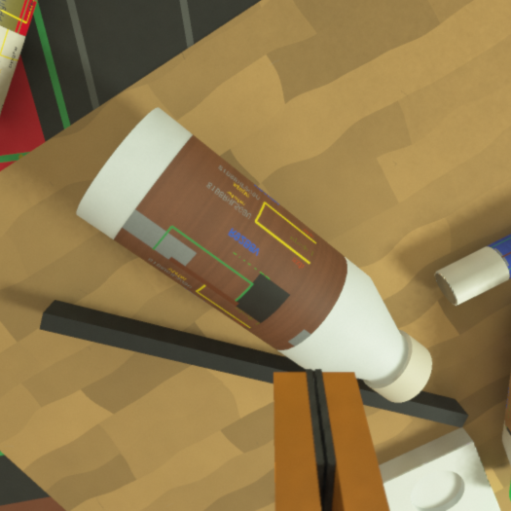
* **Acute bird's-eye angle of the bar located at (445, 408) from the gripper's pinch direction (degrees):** 20
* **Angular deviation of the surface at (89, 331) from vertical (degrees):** 90
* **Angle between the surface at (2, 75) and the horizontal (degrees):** 81
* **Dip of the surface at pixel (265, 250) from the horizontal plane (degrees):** 25
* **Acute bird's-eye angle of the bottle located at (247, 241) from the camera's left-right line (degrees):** 39
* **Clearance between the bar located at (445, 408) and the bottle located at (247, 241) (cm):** 1.0
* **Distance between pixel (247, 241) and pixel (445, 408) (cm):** 15.4
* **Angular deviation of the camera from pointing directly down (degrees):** 19
